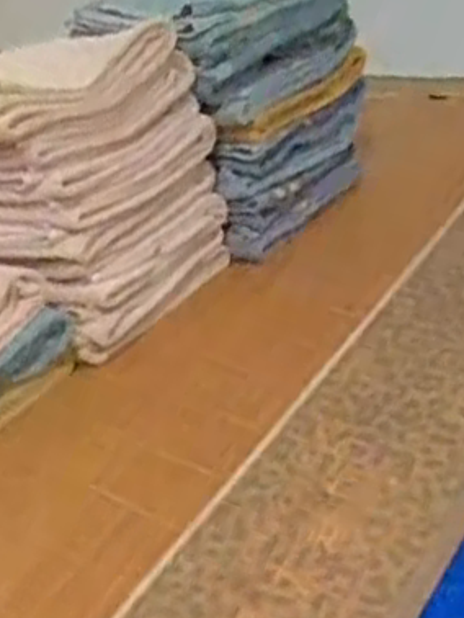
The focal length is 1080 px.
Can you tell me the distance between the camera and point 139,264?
75.8 cm

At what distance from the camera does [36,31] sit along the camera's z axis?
136.3 centimetres

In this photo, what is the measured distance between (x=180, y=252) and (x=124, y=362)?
0.10 m

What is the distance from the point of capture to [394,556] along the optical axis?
0.58 meters

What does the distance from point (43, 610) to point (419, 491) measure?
0.22 metres

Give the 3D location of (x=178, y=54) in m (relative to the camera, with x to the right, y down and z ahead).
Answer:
(-0.038, -0.182, 0.767)

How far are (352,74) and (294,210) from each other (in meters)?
0.13

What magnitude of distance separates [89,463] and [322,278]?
2.119ft

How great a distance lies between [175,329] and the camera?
0.77 meters

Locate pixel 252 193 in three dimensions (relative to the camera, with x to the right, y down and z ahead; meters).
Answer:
(0.016, -0.089, 0.835)

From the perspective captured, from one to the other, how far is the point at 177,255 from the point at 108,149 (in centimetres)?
10.0

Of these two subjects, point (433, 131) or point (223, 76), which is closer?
point (223, 76)

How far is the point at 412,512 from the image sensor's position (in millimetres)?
607

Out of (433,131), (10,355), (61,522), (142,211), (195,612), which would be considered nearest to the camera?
(195,612)

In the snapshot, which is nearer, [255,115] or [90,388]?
[90,388]

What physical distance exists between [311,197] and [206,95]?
0.436ft

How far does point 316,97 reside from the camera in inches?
33.83

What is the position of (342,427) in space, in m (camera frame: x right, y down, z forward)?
(0.067, 0.072, 0.668)

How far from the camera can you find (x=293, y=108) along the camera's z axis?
843 mm

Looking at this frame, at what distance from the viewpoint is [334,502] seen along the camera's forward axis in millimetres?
613

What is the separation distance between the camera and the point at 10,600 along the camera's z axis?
0.56 metres

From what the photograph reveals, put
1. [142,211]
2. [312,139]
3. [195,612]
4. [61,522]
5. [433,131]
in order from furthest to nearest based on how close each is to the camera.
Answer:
[433,131], [312,139], [142,211], [61,522], [195,612]

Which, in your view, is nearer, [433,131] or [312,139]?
[312,139]
